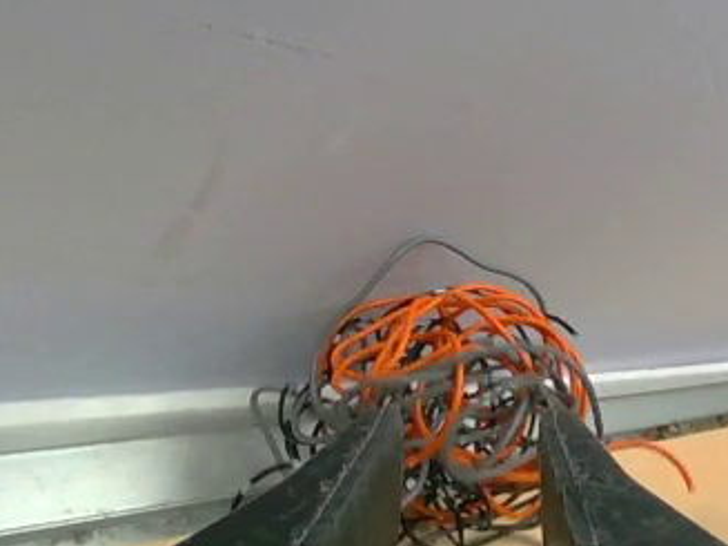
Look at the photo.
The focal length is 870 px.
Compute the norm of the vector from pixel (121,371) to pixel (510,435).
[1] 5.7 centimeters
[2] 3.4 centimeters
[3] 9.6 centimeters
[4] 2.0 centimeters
3

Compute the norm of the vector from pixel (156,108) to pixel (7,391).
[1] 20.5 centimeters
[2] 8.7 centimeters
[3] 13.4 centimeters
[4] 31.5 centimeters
2

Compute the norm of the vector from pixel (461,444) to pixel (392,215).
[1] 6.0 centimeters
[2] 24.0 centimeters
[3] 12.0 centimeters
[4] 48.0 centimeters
1

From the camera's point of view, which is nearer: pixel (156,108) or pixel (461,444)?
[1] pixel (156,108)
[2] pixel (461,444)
1

